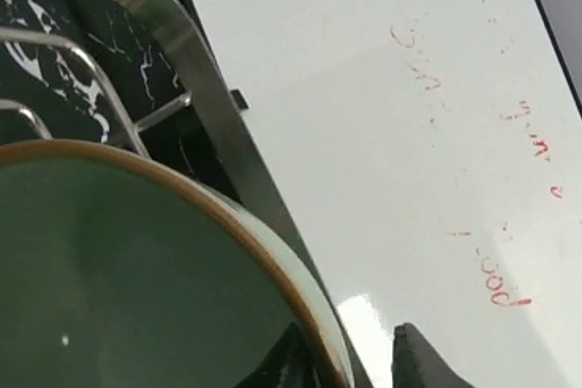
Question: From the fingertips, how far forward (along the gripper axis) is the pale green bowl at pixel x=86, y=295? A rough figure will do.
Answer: around 0.02 meters

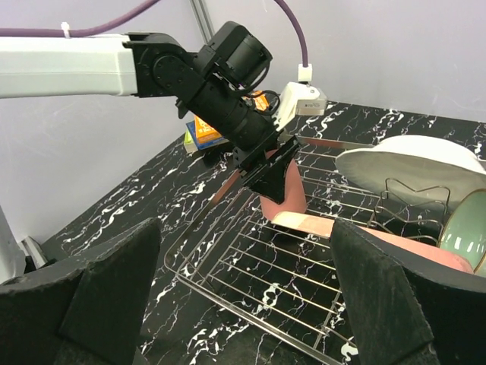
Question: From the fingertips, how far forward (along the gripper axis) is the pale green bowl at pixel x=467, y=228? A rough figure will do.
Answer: around 0.11 meters

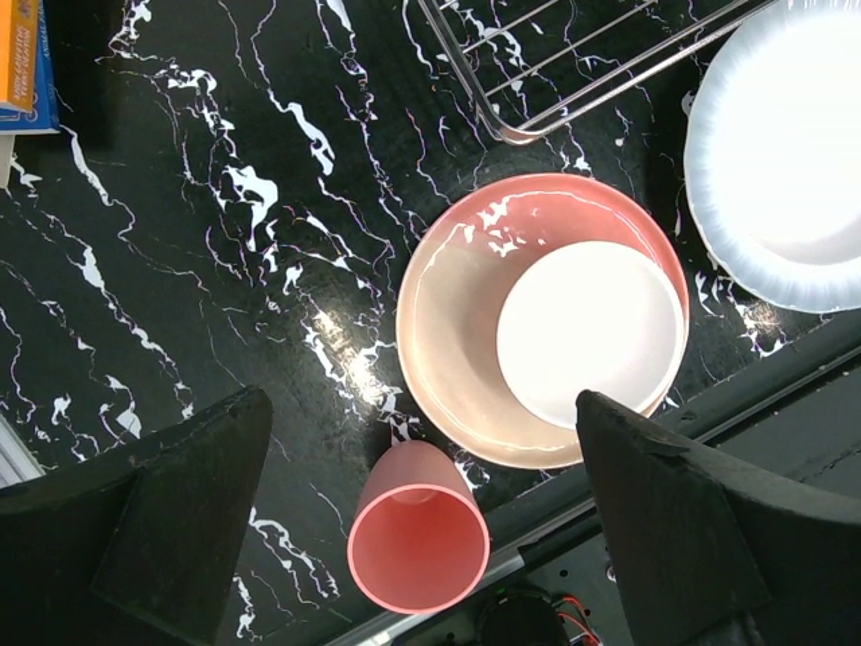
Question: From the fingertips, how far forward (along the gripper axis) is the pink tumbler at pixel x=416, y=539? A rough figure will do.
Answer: around 0.03 meters

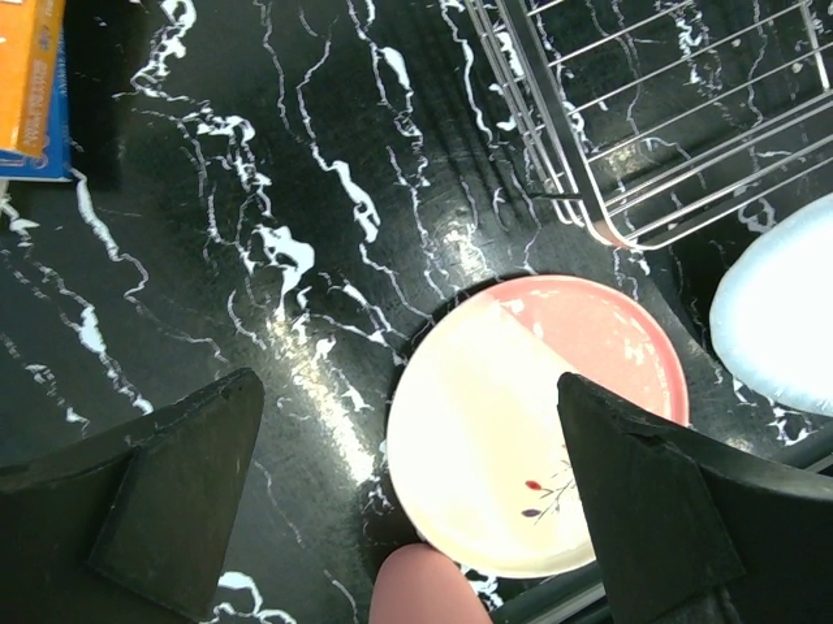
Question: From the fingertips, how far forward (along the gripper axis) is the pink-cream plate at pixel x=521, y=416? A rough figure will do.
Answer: around 0.09 meters

